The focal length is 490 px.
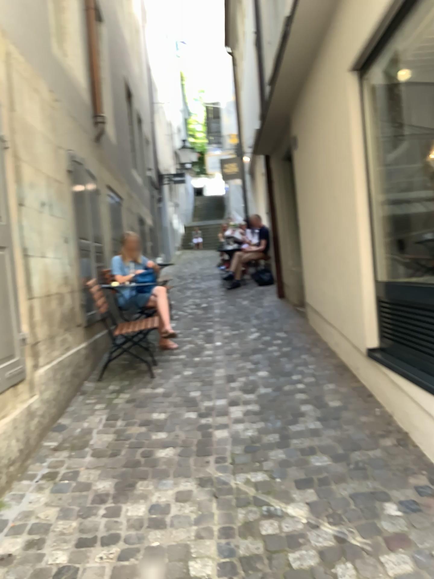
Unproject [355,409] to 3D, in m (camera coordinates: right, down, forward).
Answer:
(0.89, 0.79, 3.14)

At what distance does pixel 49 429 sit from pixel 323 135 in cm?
303

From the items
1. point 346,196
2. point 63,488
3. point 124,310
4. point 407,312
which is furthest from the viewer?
point 124,310

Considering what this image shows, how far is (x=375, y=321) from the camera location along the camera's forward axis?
3.28m

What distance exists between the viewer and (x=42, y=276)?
11.0 ft

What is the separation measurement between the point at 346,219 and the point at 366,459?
1.80m

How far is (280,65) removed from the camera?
4.45 metres

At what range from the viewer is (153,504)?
7.52ft

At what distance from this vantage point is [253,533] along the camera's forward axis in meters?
2.04

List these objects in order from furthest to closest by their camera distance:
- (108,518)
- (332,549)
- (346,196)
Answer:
(346,196) > (108,518) > (332,549)

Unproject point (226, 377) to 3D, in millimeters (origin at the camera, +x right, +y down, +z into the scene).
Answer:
(68, 753, 4070)

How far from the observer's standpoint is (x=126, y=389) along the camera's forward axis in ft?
12.9

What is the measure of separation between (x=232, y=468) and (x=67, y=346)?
184cm

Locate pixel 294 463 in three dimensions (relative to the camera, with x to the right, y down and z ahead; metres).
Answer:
(0.40, 0.92, 2.55)

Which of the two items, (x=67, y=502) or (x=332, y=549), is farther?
(x=67, y=502)

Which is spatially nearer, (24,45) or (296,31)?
(24,45)

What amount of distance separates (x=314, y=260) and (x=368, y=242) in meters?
1.54

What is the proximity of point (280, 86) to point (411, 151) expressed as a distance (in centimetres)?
198

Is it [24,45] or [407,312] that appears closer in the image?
[407,312]

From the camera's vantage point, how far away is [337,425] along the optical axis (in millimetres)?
2939

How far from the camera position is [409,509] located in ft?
6.80

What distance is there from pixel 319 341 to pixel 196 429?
6.92 feet

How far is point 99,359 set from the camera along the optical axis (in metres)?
4.59
